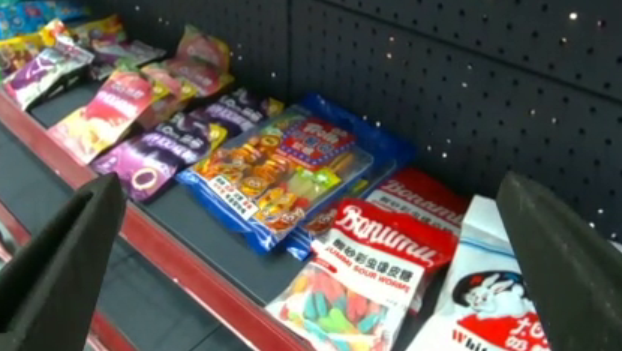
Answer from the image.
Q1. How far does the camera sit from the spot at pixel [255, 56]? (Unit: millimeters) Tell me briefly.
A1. The depth is 745 millimeters.

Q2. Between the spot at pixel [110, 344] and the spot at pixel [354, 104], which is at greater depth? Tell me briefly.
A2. the spot at pixel [110, 344]

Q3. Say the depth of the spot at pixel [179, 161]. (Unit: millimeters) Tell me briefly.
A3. 601 millimeters, roughly.

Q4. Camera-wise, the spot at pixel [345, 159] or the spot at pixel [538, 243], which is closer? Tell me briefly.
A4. The spot at pixel [538, 243], I think.

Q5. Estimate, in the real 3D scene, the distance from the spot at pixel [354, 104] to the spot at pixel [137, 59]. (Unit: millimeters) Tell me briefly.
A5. Around 396 millimeters, point to point.

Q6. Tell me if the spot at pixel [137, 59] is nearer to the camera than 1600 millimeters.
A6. Yes.

